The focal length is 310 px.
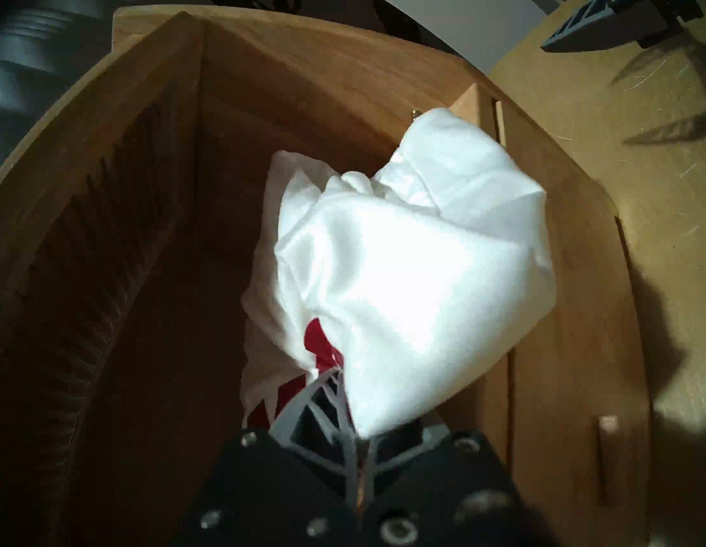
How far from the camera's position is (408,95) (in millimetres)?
186

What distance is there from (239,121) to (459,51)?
0.732m

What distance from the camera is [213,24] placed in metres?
0.163

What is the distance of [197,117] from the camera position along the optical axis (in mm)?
223

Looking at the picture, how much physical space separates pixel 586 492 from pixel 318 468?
10.4cm

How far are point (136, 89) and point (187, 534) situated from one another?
6.80 inches

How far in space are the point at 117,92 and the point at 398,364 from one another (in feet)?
0.536

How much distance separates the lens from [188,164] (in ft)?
0.827

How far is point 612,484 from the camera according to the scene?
96mm

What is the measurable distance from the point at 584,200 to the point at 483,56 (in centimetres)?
72.7

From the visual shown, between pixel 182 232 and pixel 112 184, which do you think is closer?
pixel 112 184

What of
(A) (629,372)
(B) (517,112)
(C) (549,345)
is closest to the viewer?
(C) (549,345)

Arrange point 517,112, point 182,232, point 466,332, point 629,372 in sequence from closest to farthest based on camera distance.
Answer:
point 466,332 → point 629,372 → point 517,112 → point 182,232

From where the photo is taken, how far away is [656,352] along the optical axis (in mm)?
162

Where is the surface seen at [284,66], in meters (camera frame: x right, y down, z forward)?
(-0.042, -0.128, 0.184)

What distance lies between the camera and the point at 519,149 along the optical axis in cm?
15.7

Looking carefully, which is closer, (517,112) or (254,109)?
(517,112)

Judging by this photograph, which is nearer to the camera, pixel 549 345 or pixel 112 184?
pixel 549 345

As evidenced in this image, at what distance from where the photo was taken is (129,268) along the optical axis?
0.716ft

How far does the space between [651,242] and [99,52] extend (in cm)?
164.7

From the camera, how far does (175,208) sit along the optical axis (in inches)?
10.43

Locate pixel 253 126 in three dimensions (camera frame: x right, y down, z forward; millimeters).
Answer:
(-74, -109, 227)

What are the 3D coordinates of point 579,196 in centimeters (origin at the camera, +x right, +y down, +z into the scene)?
(14.5, -5.1, 18.3)
